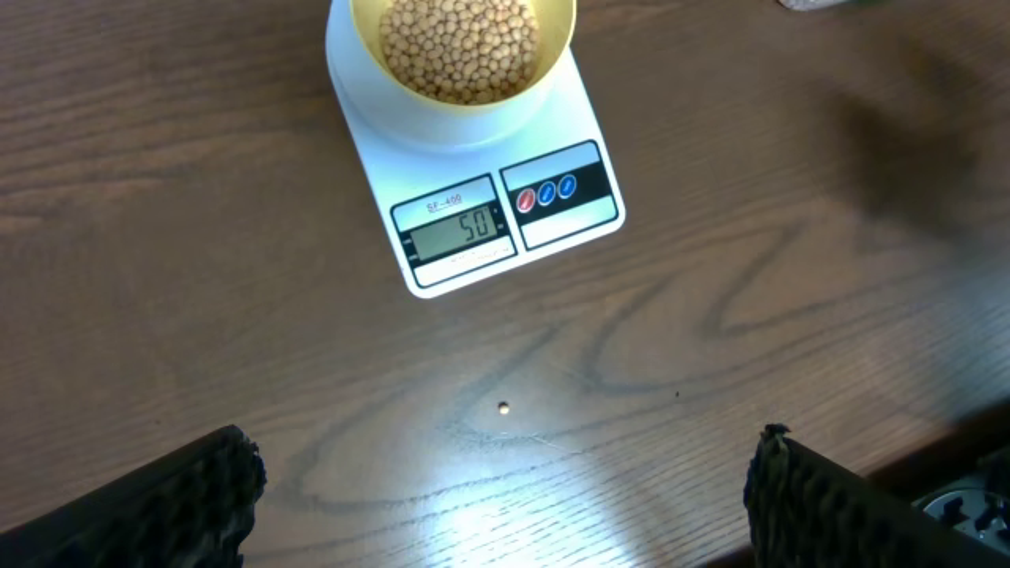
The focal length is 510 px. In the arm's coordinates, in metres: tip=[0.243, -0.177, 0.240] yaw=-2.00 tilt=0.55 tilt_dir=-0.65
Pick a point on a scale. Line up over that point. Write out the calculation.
Scale: at (496, 191)
Going straight down, the gripper lands at: (458, 364)
Error right in the image ~ 0.021 m
Error up in the image ~ 0.112 m
Image right, in the arm's axes = (cos(yaw), sin(yaw)) = (cos(-2.00), sin(-2.00)) = (-0.416, -0.909)
Image up, in the arm's axes = (-sin(yaw), cos(yaw)) = (0.909, -0.416)
Move = error right * image right + error up * image up = 0.021 * (-0.416, -0.909) + 0.112 * (0.909, -0.416) = (0.093, -0.066) m
New position = tip + move = (0.243, -0.177) + (0.093, -0.066) = (0.336, -0.243) m
Length of the move = sqrt(0.093**2 + (-0.066)**2) = 0.114 m
Already lined up (within 0.02 m)? 0.114 >= 0.02, so no
